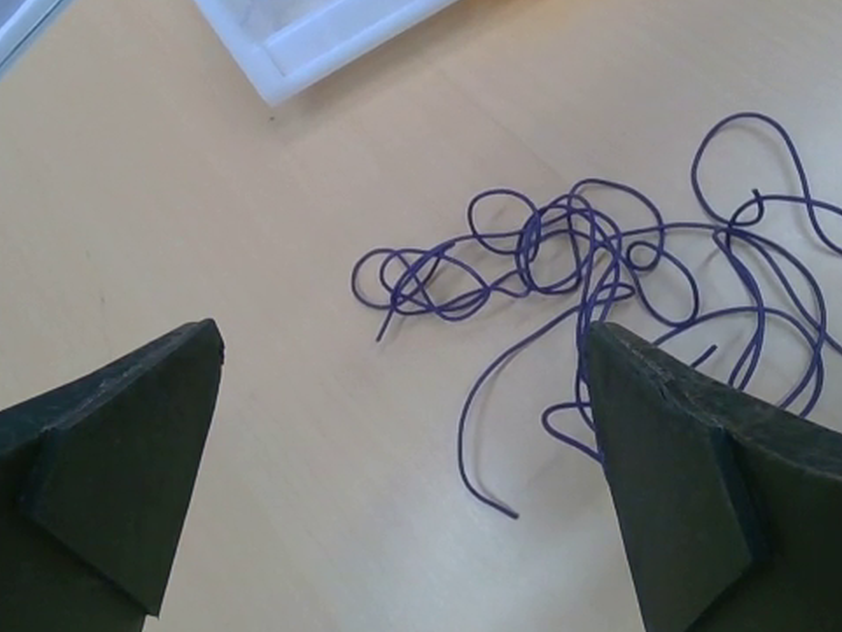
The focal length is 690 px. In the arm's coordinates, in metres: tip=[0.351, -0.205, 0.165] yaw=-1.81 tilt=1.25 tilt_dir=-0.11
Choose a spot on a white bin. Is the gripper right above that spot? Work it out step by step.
White bin: pixel (371, 27)
Where the gripper would land: (542, 411)
Error right in the picture ≈ -0.061 m
Error up in the picture ≈ 0.175 m
Picture right, in the arm's axes = (cos(yaw), sin(yaw)) = (cos(-1.81), sin(-1.81)) = (-0.237, -0.972)
Picture up, in the arm's axes = (-sin(yaw), cos(yaw)) = (0.972, -0.237)
Move = error right × picture right + error up × picture up = -0.061 × (-0.237, -0.972) + 0.175 × (0.972, -0.237) = (0.185, 0.018) m
Goal = tip + move = (0.351, -0.205) + (0.185, 0.018) = (0.536, -0.187) m
Distance to move = √(0.185² + 0.018²) = 0.186 m
Lined up (within 0.02 m)? 0.186 ≥ 0.02, so no
